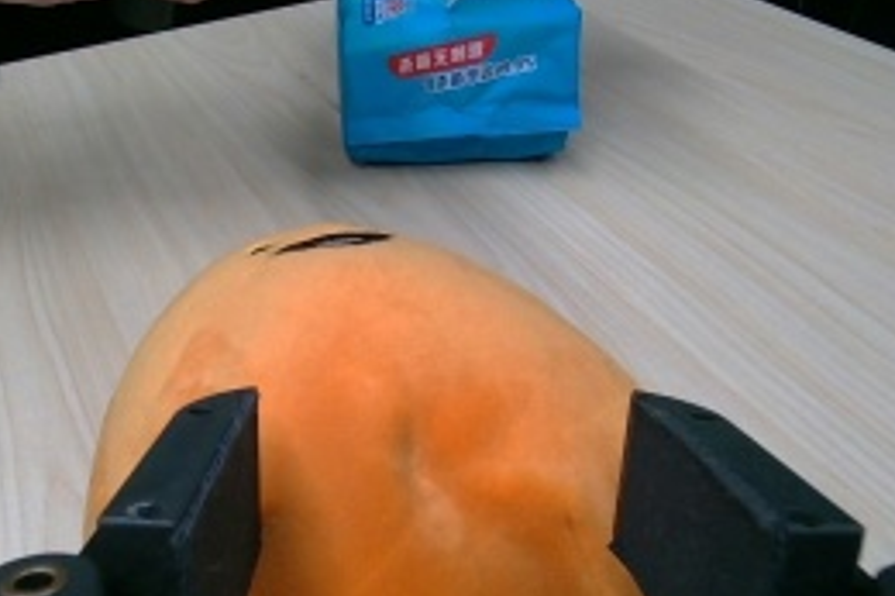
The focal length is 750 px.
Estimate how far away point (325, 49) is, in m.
0.472
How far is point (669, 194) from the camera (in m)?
0.347
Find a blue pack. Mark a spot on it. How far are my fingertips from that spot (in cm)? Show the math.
Where the fingertips would meet: at (427, 433), depth ≈ 11.2 cm
Blue pack: at (456, 43), depth ≈ 33.3 cm
Forward = object depth − fingertip depth = 33.3 − 11.2 = 22.1 cm
Right of the fingertips ≈ 3.1 cm
Down from the fingertips ≈ -16.1 cm
Straight-line distance = √(forward² + right² + down²) = √(22.1² + 3.1² + (-16.1)²) = 27.5 cm
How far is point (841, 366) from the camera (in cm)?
26.5
